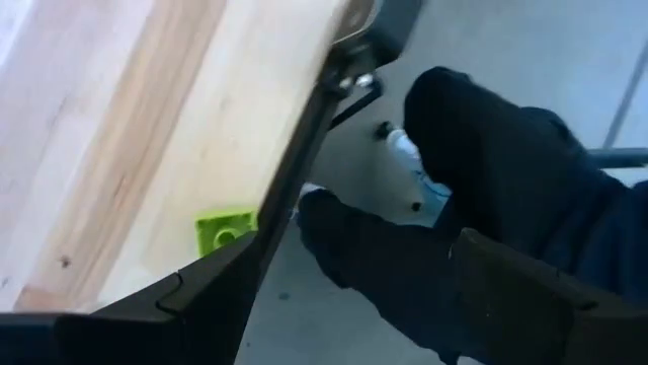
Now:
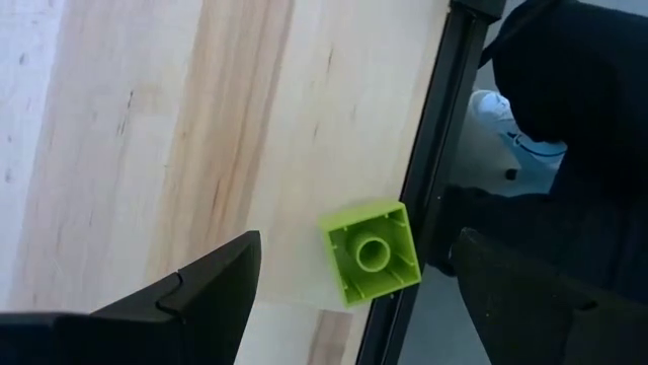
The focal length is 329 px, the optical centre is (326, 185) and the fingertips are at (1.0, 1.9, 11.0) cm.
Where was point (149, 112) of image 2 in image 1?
[77, 112]
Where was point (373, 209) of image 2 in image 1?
[233, 210]
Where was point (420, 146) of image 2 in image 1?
[281, 175]
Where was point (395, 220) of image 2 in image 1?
[246, 220]
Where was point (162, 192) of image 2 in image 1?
[76, 177]
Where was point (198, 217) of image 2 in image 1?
[102, 201]
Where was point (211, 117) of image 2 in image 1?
[125, 128]
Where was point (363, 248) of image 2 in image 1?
[221, 237]
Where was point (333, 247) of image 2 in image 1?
[198, 233]
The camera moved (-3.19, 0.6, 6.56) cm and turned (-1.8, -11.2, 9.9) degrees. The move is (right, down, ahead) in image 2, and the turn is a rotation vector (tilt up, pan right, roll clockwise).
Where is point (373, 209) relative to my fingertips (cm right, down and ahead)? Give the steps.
Match in image 1: (233, 210)
Lens distortion: small
Corrected for the turn = (233, 210) rotated by (1.8, 11.2, -9.9) degrees = (304, 209)
Disparity in x = 304 − 373 = -69 px
Pixels from centre = 304 − 326 = -22 px
Depth = (focal length × move right − pixels from centre × move ahead) / disparity = (329 × (-3.19) − (-22) × 6.56) / (-69) = (-1049.51 − (-144.32)) / (-69) = -905.19 / (-69) = 13.1 cm
Right of the camera = (x − centre x) × depth / focal length = (373 − 326) × 13.1 / 329 = 1.9 cm
Down from the camera = (y − centre y) × depth / focal length = (209 − 185) × 13.1 / 329 = 1.0 cm
From the fingertips = (right, down, depth) − fingertips = (1.9, 1.0, 13.1) − (1.0, 1.9, 11.0) = (0.9, -0.9, 2.1) cm
Would closing now pinch that exact spot? no
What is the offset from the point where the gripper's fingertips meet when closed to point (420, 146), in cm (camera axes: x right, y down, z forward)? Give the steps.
Match in image 1: (281, 175)
Lens distortion: small
Corrected for the turn = (281, 175) rotated by (1.8, 11.2, -9.9) degrees = (343, 167)
Disparity in x = 343 − 420 = -77 px
Pixels from centre = 343 − 326 = 17 px
Depth = (focal length × move right − pixels from centre × move ahead) / disparity = (329 × (-3.19) − 17 × 6.56) / (-77) = (-1049.51 − 111.52) / (-77) = -1161.03 / (-77) = 15.1 cm
Right of the camera = (x − centre x) × depth / focal length = (420 − 326) × 15.1 / 329 = 4.3 cm
Down from the camera = (y − centre y) × depth / focal length = (146 − 185) × 15.1 / 329 = -1.8 cm
From the fingertips = (right, down, depth) − fingertips = (4.3, -1.8, 15.1) − (1.0, 1.9, 11.0) = (3.3, -3.7, 4.1) cm
Would closing now pinch that exact spot? no
